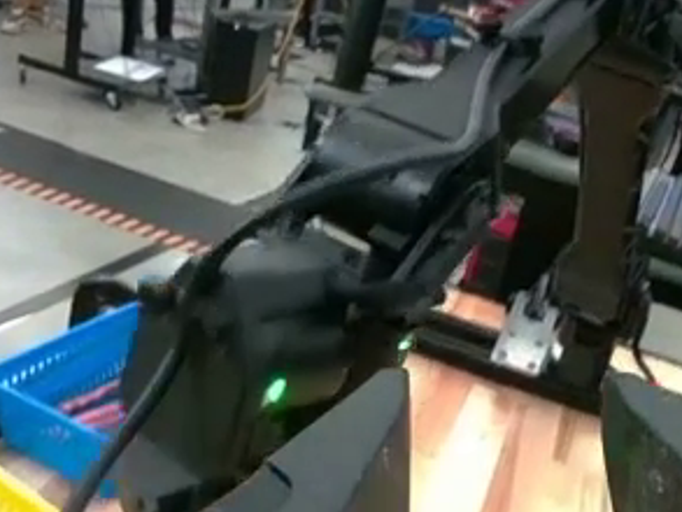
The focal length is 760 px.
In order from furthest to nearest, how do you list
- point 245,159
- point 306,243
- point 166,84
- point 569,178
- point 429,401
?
1. point 166,84
2. point 245,159
3. point 569,178
4. point 429,401
5. point 306,243

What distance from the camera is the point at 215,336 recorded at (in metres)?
0.268

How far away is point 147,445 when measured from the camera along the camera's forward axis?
297mm

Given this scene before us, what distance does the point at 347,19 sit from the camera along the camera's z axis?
1.116 metres

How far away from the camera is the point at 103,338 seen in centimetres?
58.6

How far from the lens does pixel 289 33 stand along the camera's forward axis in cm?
545.0

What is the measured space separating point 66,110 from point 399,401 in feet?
14.218

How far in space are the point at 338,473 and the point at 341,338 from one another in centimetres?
22.4

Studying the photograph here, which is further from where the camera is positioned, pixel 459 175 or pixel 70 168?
pixel 70 168

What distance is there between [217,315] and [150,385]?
0.039 m

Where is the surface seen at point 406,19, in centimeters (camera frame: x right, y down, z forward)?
(50.8, -179.8, 576.3)

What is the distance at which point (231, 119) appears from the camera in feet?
15.109

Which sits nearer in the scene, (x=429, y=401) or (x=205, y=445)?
(x=205, y=445)

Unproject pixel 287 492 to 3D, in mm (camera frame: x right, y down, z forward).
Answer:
(-5, 22, 69)

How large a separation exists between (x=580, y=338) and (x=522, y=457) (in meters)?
0.143

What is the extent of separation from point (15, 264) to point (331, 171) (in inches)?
96.97

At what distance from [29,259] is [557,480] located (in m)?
2.327

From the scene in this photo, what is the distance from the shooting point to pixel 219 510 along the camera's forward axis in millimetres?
66

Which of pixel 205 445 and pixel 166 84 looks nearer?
pixel 205 445

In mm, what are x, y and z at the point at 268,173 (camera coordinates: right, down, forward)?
(-346, -411, 3859)

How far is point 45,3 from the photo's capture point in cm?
540.8

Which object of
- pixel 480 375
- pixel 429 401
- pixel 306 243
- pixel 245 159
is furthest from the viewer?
pixel 245 159

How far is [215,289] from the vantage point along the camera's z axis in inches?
10.65
